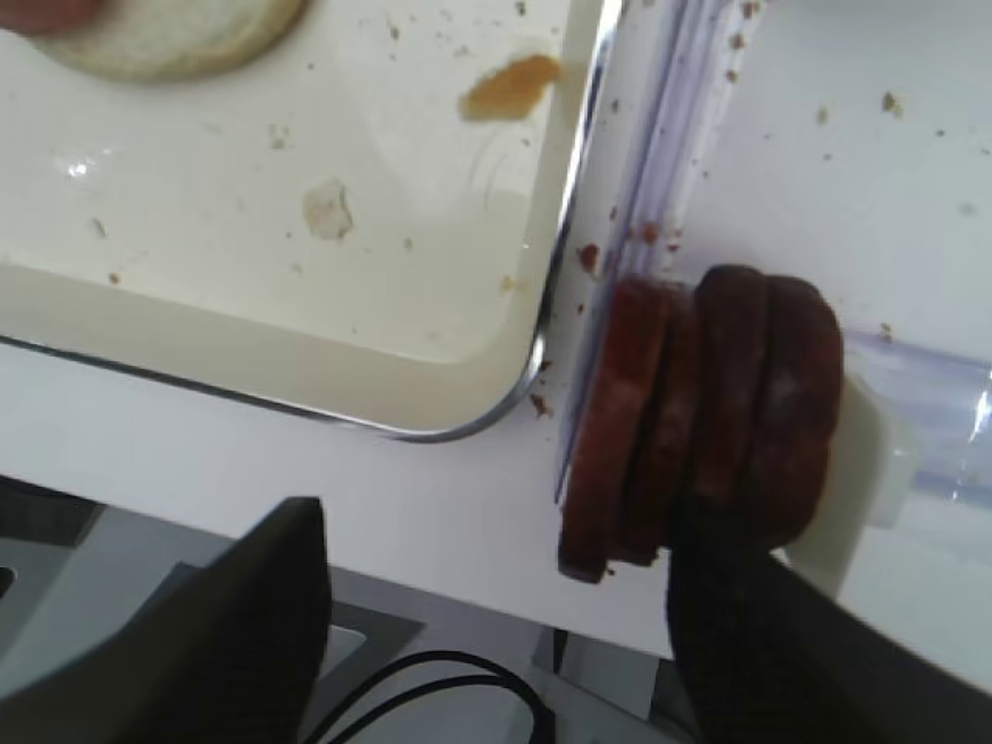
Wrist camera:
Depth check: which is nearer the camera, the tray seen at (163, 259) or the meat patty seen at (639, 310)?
The meat patty is nearer.
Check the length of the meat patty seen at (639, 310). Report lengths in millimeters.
I make the meat patty seen at (639, 310) about 54mm.
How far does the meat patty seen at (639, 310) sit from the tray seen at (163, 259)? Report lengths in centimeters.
About 13cm.
